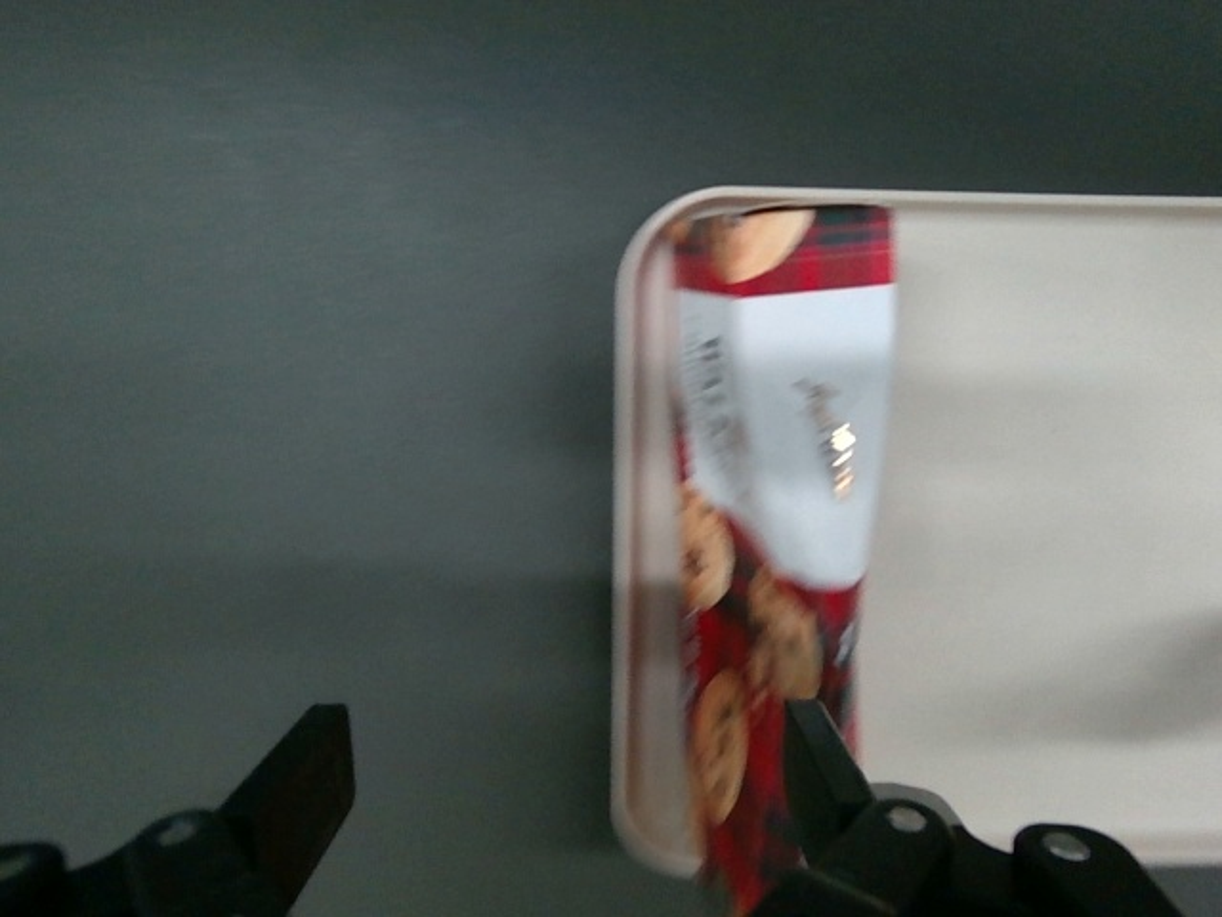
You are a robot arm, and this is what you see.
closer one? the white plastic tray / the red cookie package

the red cookie package

